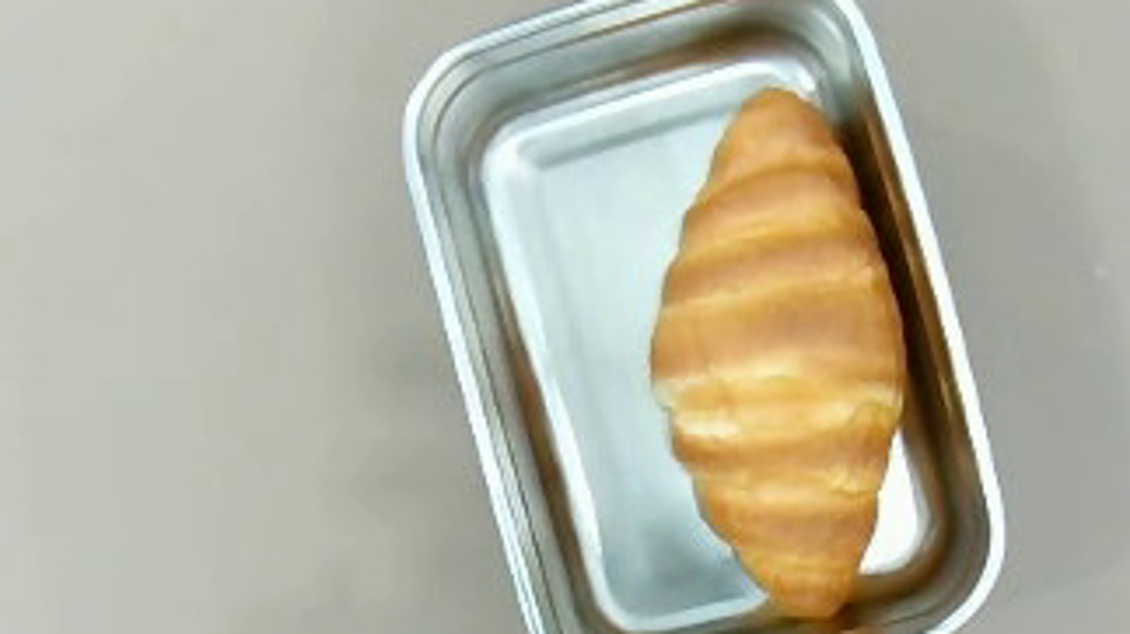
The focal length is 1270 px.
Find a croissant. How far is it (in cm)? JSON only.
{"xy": [778, 352], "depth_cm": 32.2}
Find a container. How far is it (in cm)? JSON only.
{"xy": [568, 131], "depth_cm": 37.0}
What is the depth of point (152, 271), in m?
0.410
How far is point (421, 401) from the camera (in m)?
0.393
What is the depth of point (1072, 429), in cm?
34.8
